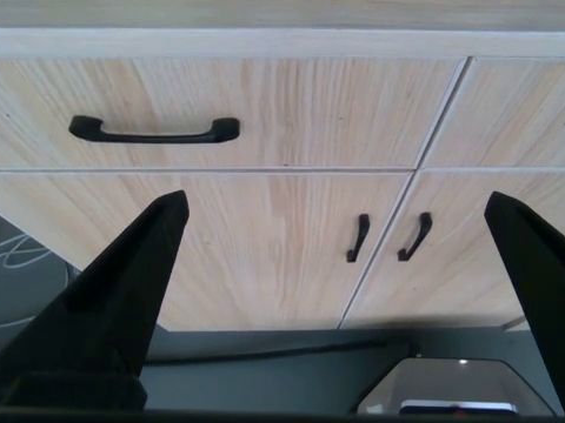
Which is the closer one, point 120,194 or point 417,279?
point 120,194

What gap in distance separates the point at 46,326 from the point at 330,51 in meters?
0.221

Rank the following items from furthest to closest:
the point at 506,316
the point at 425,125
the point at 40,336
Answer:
the point at 506,316 → the point at 425,125 → the point at 40,336

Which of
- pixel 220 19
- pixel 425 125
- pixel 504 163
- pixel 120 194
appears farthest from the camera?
pixel 120 194

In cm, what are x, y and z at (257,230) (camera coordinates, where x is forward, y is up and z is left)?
(47.2, -2.3, 2.8)

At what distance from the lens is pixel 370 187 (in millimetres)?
385

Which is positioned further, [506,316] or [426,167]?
[506,316]

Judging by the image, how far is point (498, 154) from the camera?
33.6 cm

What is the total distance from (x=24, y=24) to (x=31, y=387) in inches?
9.76

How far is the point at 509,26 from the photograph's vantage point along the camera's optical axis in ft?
0.755

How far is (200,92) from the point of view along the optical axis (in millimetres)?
281

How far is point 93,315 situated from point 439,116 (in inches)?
11.13

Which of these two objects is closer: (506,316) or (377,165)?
(377,165)

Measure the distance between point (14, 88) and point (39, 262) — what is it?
0.927 meters

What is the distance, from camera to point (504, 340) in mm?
969

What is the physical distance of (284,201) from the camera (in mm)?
411

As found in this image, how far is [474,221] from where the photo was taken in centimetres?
44.7

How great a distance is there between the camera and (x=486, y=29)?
0.231 meters

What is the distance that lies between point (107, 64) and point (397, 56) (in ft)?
0.610

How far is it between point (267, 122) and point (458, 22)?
0.481 feet

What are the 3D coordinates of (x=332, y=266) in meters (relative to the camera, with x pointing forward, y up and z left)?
(0.571, -0.080, -0.075)

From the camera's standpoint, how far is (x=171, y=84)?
275 millimetres

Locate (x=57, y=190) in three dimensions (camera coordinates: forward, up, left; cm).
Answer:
(40.1, 2.0, 21.8)
